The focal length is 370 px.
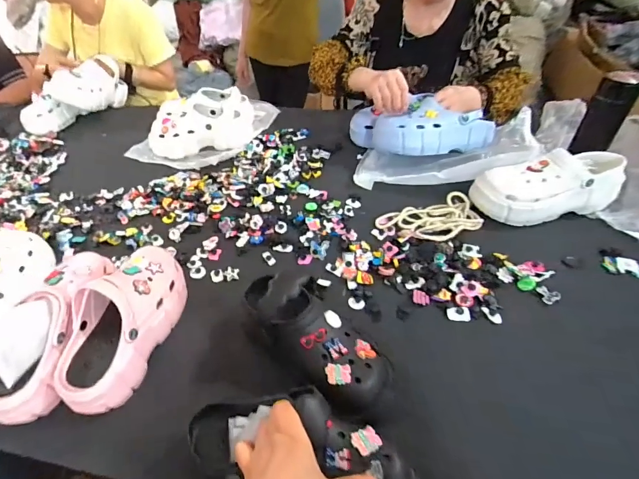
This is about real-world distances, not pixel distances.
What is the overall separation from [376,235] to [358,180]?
15.5cm

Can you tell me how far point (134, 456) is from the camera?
44.8 centimetres

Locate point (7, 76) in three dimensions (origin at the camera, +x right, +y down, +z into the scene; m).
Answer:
(-1.303, -0.682, 1.415)

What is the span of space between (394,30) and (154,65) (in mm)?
783

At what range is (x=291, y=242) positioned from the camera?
696 mm

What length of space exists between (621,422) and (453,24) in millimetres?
960

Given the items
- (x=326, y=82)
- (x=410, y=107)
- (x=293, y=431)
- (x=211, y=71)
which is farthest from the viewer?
(x=211, y=71)

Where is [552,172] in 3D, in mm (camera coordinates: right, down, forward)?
(390, -113, 672)

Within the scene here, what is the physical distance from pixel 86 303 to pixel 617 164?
0.908 m

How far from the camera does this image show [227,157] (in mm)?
876

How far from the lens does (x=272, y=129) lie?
101.8cm

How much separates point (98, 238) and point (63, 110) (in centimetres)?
60.8

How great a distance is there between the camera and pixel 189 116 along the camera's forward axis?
88.3 cm

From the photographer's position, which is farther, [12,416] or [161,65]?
[161,65]

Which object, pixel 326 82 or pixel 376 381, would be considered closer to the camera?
pixel 376 381

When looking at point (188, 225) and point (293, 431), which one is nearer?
point (293, 431)

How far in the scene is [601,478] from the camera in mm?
636

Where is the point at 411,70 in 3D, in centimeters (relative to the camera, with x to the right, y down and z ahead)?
(25.6, -48.2, 109.1)

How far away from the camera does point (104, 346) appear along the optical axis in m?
0.471

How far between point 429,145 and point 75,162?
881 mm

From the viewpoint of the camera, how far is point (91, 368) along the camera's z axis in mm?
451

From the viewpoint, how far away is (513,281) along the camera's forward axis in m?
0.631

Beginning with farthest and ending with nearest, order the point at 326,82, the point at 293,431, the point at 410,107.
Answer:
1. the point at 326,82
2. the point at 410,107
3. the point at 293,431
